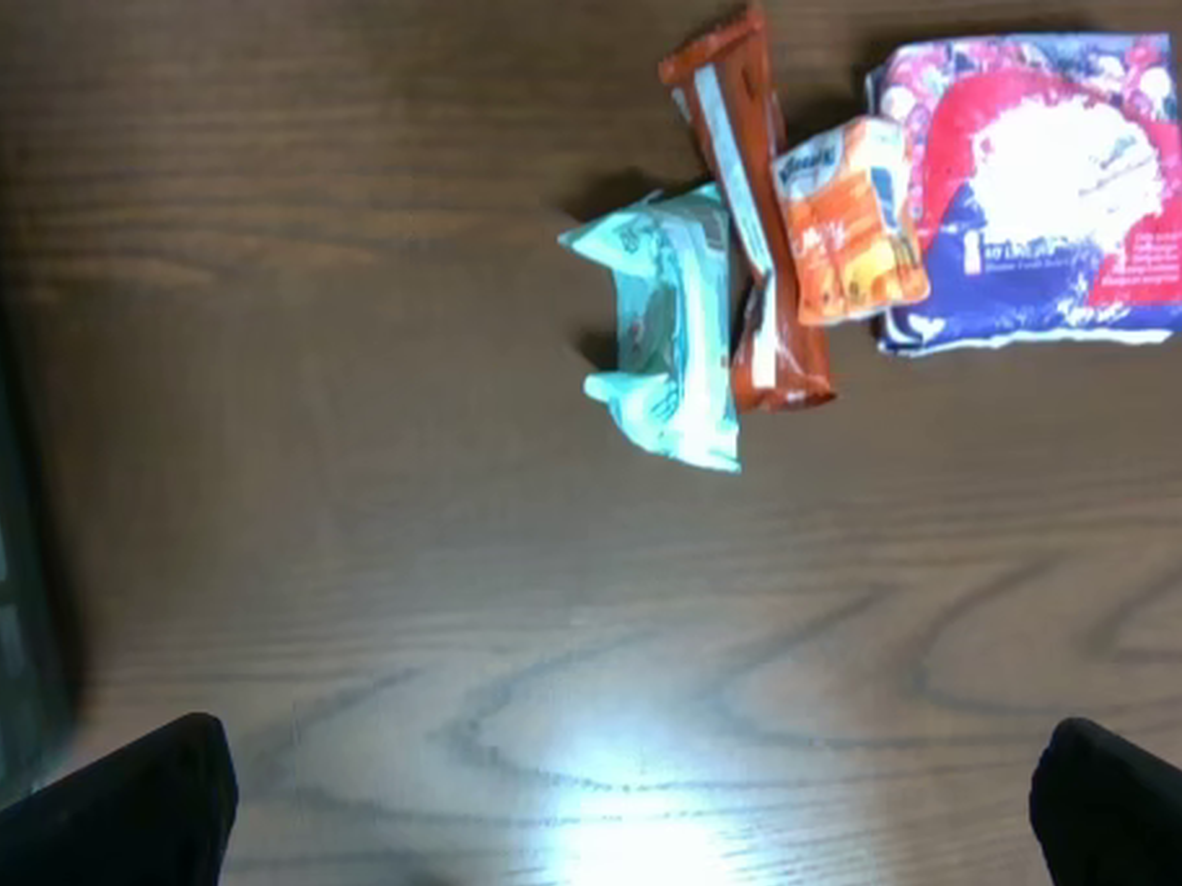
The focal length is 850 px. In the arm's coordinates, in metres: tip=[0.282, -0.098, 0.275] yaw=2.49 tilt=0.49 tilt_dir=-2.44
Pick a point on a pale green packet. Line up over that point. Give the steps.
Pale green packet: at (659, 242)
Spot straight below the gripper: (551, 559)
Gap right in the picture ≈ 0.039 m
Gap up in the picture ≈ 0.129 m
Picture right, in the arm's axes = (cos(yaw), sin(yaw)) = (cos(2.49), sin(2.49)) = (-0.795, 0.606)
Picture up, in the arm's axes = (-sin(yaw), cos(yaw)) = (-0.606, -0.795)
Move = gap right × picture right + gap up × picture up = 0.039 × (-0.795, 0.606) + 0.129 × (-0.606, -0.795) = (-0.109, -0.079) m
Target = tip + move = (0.282, -0.098) + (-0.109, -0.079) = (0.173, -0.177) m
Distance to move = √((-0.109)² + (-0.079)²) = 0.135 m
Lined up before moving (within 0.02 m)? 0.135 ≥ 0.02, so no
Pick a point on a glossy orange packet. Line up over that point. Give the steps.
Glossy orange packet: at (716, 73)
Spot straight below the gripper: (551, 559)
Gap right in the picture ≈ 0.067 m
Gap up in the picture ≈ 0.212 m
Picture right, in the arm's axes = (cos(yaw), sin(yaw)) = (cos(2.49), sin(2.49)) = (-0.795, 0.606)
Picture up, in the arm's axes = (-sin(yaw), cos(yaw)) = (-0.606, -0.795)
Move = gap right × picture right + gap up × picture up = 0.067 × (-0.795, 0.606) + 0.212 × (-0.606, -0.795) = (-0.182, -0.128) m
Target = tip + move = (0.282, -0.098) + (-0.182, -0.128) = (0.100, -0.226) m
Distance to move = √((-0.182)² + (-0.128)²) = 0.223 m
Lined up before moving (within 0.02 m)? 0.223 ≥ 0.02, so no
